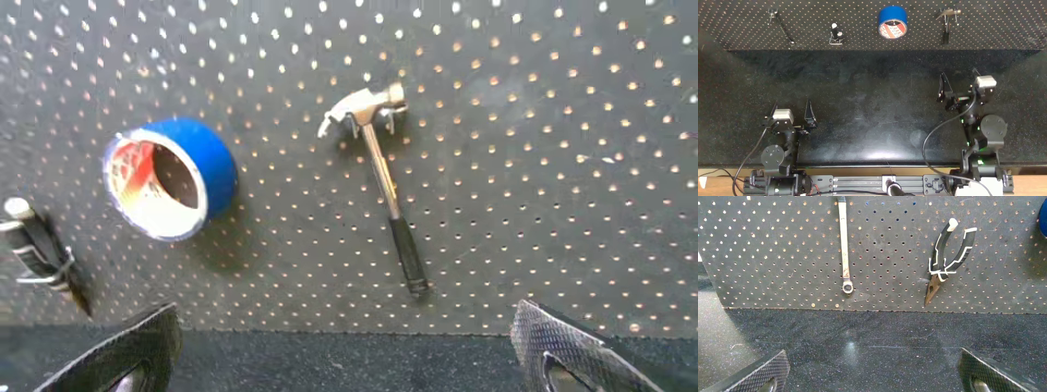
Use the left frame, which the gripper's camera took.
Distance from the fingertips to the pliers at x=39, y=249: 405 millimeters.
